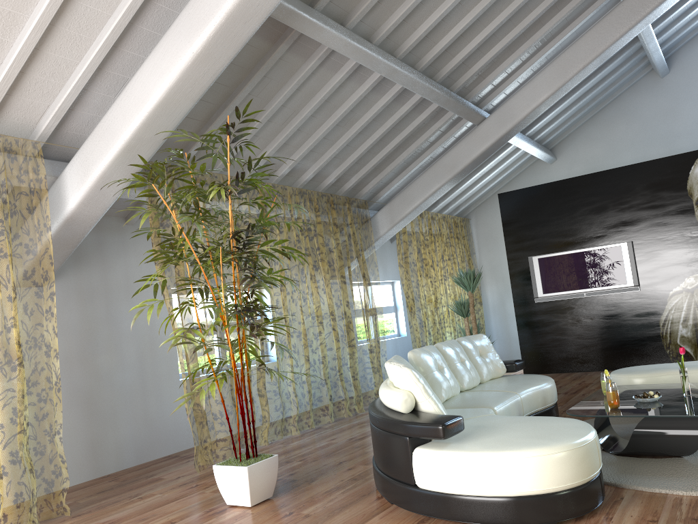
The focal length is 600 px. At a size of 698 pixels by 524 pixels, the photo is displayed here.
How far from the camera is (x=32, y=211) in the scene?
876cm

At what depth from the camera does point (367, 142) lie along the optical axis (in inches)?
268

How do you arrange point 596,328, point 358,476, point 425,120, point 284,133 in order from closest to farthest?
1. point 358,476
2. point 284,133
3. point 425,120
4. point 596,328

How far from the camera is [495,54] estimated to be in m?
6.44

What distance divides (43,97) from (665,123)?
847cm

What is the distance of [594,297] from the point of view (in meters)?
8.00

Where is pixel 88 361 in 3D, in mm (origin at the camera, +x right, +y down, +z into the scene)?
(-2253, 865, 5237)

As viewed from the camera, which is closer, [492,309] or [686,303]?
[686,303]

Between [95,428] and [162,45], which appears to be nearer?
[162,45]

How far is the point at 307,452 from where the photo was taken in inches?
204

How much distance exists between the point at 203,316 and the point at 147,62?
6.19 metres

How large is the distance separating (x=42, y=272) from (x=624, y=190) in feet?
26.2

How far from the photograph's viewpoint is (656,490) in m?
3.16

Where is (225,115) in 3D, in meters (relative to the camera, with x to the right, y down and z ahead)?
(-1.04, -1.23, 5.10)

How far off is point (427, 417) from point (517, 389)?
5.77 ft

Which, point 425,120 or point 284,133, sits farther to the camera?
point 425,120

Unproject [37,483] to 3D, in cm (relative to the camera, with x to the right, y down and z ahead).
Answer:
(-426, 303, 827)

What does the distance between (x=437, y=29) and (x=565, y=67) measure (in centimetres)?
186

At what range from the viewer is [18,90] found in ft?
13.0

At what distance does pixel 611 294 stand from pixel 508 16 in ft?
12.8

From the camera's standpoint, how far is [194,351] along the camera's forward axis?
3501 mm

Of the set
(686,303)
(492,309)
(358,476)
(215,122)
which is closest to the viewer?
(358,476)

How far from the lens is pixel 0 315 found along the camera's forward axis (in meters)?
8.75
